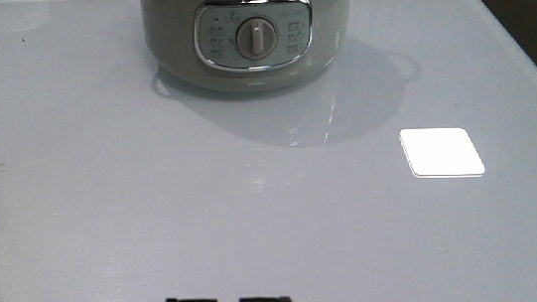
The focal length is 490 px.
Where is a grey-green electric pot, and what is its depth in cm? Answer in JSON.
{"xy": [224, 33], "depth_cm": 49.3}
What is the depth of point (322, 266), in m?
0.397
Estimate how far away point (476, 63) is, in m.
0.611
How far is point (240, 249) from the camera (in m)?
0.411
